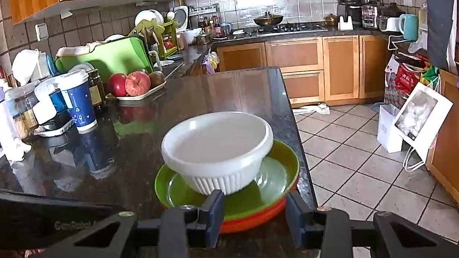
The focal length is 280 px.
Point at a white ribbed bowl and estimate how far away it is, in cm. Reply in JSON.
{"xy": [215, 150], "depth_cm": 37.1}
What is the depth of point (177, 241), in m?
0.072
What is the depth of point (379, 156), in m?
2.168
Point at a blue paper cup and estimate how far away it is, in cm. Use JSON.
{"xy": [73, 86], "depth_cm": 59.6}
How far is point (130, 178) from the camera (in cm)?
42.7
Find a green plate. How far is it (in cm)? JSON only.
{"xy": [277, 175], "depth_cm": 37.0}
